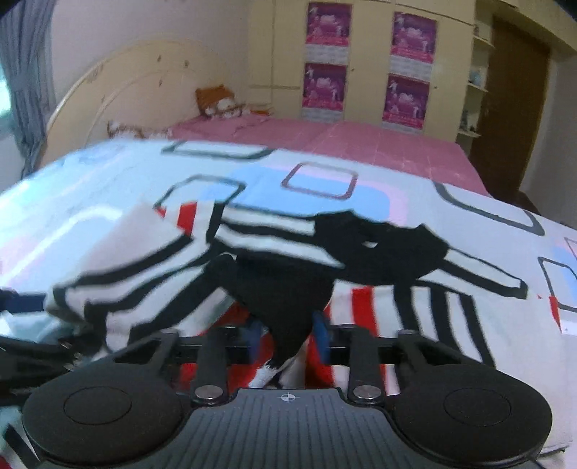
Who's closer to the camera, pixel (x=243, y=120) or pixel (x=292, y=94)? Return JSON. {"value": "pixel (x=243, y=120)"}
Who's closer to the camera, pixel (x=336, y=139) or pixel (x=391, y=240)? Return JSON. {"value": "pixel (x=391, y=240)"}
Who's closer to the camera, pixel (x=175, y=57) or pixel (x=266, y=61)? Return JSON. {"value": "pixel (x=175, y=57)"}
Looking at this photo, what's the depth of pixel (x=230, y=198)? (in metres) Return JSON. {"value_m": 0.4}
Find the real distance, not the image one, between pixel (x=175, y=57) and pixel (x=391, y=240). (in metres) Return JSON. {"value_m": 1.8}
